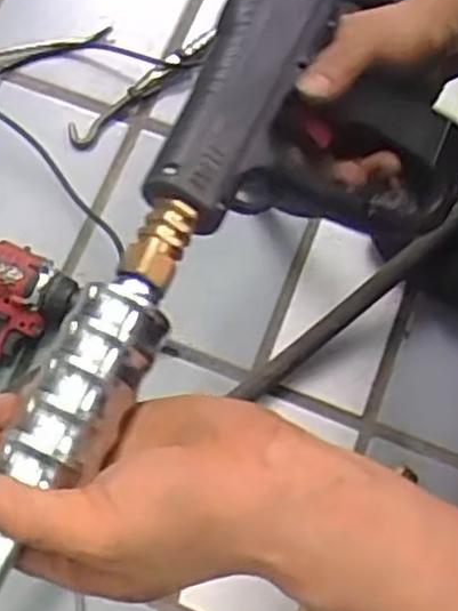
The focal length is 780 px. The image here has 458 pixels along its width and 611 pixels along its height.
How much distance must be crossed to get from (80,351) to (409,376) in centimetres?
47.1

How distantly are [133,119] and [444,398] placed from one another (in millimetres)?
420

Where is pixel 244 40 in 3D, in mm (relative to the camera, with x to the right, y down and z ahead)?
(9, -140, 408)

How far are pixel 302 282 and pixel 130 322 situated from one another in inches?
17.22

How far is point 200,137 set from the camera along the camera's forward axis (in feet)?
1.274

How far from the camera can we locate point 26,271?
2.374 ft

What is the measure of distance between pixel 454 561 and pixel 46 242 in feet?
1.878

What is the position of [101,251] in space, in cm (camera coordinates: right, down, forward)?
(-12.8, -5.3, 77.5)

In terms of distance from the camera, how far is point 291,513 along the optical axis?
0.293 metres

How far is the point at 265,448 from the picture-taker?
0.310 m

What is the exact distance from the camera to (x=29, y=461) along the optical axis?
31.9cm

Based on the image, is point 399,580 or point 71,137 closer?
point 399,580

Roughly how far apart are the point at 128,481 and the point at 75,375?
61 millimetres

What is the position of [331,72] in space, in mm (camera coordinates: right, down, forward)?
(55, -124, 413)

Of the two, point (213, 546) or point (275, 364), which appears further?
point (275, 364)

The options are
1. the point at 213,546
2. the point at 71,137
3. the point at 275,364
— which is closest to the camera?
the point at 213,546

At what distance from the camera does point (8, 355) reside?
730mm

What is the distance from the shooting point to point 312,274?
30.23 inches

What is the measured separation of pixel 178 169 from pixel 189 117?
34 millimetres

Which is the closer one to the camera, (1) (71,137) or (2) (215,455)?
(2) (215,455)

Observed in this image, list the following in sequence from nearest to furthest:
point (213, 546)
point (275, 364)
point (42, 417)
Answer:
point (213, 546) < point (42, 417) < point (275, 364)

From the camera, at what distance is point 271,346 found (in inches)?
29.55

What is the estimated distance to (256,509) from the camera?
0.290 metres
